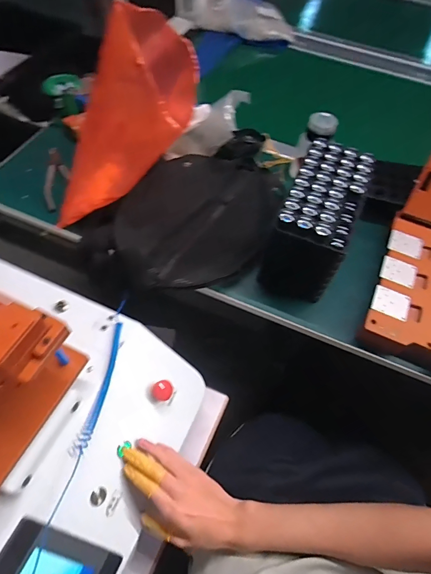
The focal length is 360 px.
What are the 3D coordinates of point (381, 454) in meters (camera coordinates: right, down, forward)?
(0.287, 0.290, 0.629)

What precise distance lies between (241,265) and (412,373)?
0.29 meters

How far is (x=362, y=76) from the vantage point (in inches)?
29.56

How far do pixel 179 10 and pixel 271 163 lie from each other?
674 millimetres

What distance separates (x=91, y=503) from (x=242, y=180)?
51.2cm

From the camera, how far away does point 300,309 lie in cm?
55.1

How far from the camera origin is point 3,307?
34.2cm

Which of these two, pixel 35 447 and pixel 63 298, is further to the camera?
pixel 63 298

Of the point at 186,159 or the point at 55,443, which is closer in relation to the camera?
the point at 55,443

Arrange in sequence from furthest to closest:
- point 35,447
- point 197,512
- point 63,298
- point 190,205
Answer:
1. point 190,205
2. point 63,298
3. point 197,512
4. point 35,447

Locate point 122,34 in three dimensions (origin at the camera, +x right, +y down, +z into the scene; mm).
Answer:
(-117, -319, 457)

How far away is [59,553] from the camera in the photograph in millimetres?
421

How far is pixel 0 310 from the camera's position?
0.34 meters

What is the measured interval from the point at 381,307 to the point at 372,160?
0.21 meters

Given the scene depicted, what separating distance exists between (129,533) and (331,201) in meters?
0.51

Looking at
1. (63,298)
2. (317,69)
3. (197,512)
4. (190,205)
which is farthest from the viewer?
(317,69)

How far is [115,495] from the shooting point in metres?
0.47

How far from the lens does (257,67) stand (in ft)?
3.45

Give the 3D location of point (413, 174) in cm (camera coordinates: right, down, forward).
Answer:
(33.6, -19.1, 61.6)

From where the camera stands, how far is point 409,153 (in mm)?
623

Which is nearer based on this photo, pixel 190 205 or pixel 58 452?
pixel 58 452

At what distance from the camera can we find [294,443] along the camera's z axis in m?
0.65

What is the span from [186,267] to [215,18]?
846 millimetres
